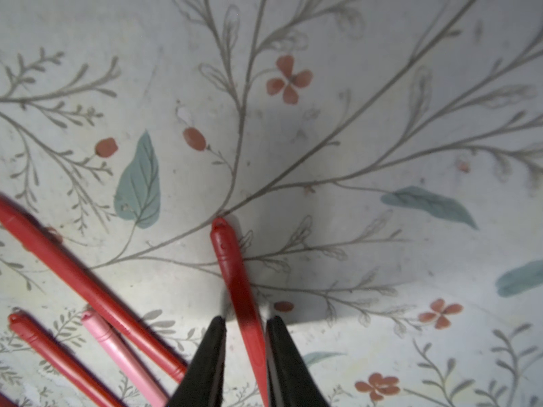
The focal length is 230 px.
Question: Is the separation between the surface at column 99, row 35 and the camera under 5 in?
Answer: yes

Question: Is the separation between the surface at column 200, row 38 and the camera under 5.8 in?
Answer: yes

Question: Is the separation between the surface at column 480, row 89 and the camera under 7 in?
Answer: yes

